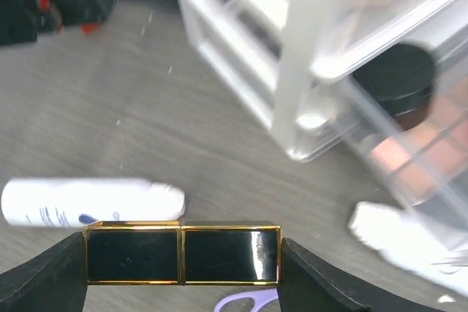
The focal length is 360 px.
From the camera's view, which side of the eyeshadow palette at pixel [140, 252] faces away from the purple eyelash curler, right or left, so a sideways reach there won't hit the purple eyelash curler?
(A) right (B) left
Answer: (B) left
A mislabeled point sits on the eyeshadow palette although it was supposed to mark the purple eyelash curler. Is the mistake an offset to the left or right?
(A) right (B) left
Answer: (B) left
